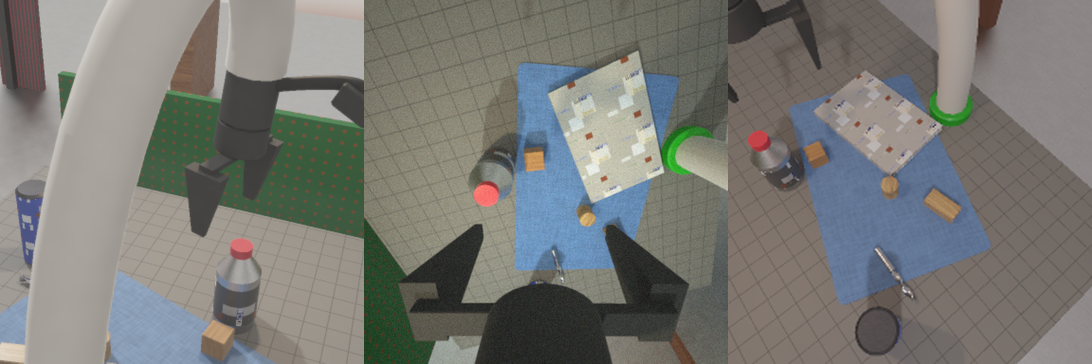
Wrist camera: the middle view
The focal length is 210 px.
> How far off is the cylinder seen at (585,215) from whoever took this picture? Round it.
About 41 cm.
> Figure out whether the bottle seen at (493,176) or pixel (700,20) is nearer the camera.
It's the bottle seen at (493,176).
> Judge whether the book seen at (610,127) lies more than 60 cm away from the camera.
no
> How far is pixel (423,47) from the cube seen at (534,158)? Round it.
It's about 23 cm.
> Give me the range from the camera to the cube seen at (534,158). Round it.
Depth: 35 cm.
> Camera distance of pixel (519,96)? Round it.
Roughly 34 cm from the viewpoint.
